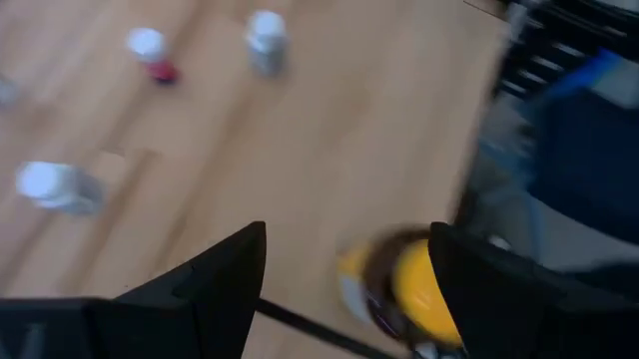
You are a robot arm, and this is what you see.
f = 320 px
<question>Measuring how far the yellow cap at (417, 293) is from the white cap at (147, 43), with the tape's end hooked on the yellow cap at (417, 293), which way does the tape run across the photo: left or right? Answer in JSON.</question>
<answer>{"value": "left"}</answer>
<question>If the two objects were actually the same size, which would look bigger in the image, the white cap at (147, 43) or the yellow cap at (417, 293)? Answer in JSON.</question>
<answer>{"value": "the yellow cap"}</answer>
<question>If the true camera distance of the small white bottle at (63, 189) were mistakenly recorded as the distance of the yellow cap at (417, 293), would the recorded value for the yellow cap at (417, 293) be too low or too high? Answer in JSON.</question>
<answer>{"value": "too high"}</answer>
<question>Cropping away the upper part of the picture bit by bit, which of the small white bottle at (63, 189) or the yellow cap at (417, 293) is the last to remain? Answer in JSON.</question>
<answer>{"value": "the yellow cap"}</answer>
